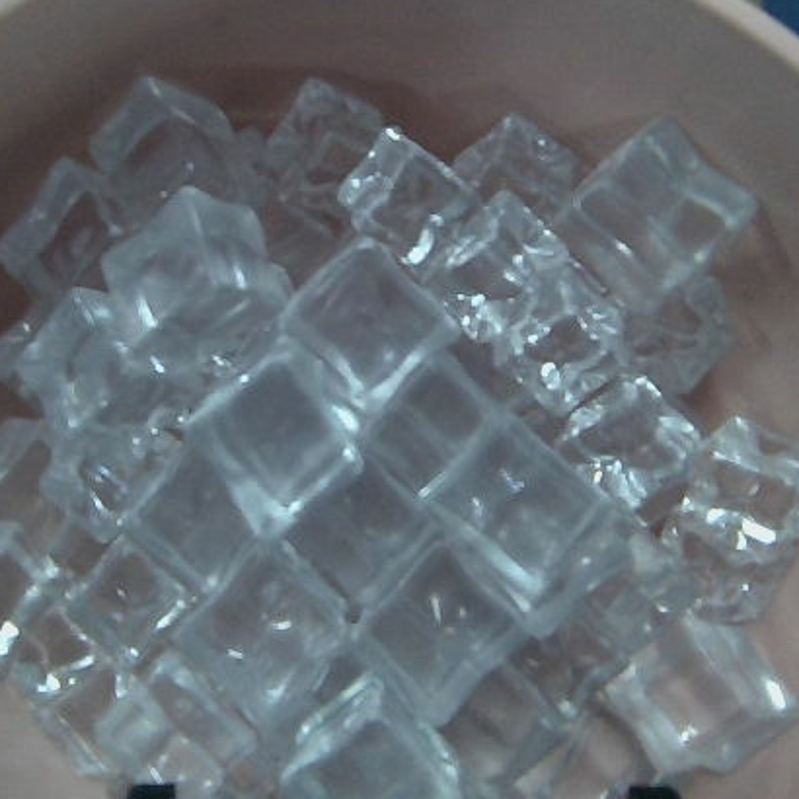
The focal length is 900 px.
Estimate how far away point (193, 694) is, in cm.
17.5
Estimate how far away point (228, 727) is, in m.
0.17
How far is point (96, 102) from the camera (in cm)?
16.0
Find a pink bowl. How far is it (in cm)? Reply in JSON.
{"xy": [460, 10], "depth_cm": 14.7}
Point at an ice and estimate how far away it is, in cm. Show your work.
Position in the image: (655, 213)
Edges: (597, 272), (706, 163)
Size in the image = √((706 - 597)² + (272 - 163)²) = 154 px
Physical size ≈ 2.6 cm
Distance = focal length · physical size / size in the image = 900 · 2.6 / 154 = 15.2 cm
